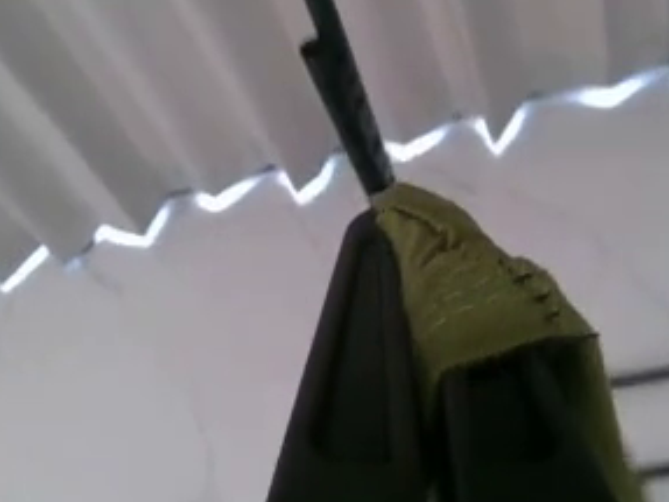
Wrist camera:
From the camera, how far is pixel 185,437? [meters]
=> 1.33 meters
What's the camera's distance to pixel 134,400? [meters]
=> 1.42 meters
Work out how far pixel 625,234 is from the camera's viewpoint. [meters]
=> 1.29 meters
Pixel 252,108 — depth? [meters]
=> 1.47 meters
